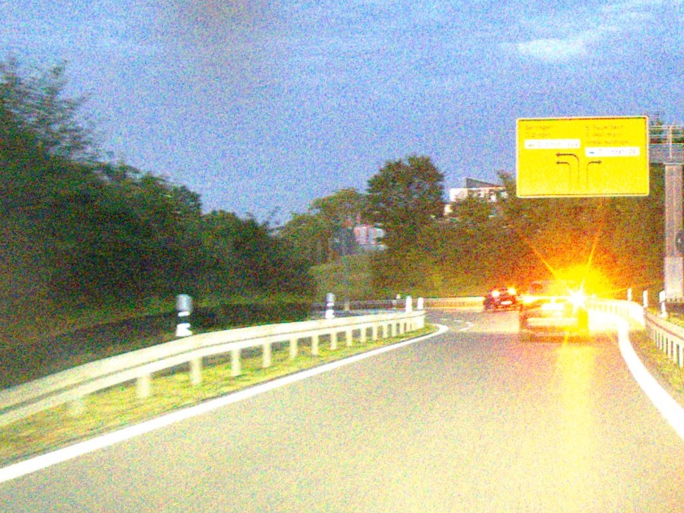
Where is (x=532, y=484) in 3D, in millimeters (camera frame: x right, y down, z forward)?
(1401, 1607, 8246)

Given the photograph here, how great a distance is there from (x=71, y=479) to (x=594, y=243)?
68441mm

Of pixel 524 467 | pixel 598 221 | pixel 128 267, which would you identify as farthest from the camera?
pixel 598 221

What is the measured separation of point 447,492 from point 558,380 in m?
9.51

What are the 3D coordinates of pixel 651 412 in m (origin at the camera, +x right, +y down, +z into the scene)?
(3.56, 1.71, 12.76)

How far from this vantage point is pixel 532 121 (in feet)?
171

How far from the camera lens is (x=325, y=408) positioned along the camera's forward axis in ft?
44.1

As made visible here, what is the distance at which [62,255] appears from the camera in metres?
22.5

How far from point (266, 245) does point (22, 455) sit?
2857cm

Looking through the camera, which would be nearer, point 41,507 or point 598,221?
point 41,507

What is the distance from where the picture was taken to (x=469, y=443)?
34.2ft

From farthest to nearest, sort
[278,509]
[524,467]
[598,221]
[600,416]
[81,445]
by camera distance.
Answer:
[598,221], [600,416], [81,445], [524,467], [278,509]

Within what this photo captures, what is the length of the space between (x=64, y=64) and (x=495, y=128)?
23.4 meters

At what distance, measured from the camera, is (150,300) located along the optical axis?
26.8 metres

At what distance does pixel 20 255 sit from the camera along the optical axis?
2247 centimetres

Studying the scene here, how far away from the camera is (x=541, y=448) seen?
10.1m

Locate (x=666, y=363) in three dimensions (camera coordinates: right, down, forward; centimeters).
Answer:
(600, 189, 2049)

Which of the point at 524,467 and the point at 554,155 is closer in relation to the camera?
the point at 524,467

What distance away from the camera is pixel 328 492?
8.05m

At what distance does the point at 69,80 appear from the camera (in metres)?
34.9

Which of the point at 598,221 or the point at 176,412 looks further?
the point at 598,221

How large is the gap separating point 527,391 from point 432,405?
229 cm

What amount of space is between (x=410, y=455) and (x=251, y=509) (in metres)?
2.63
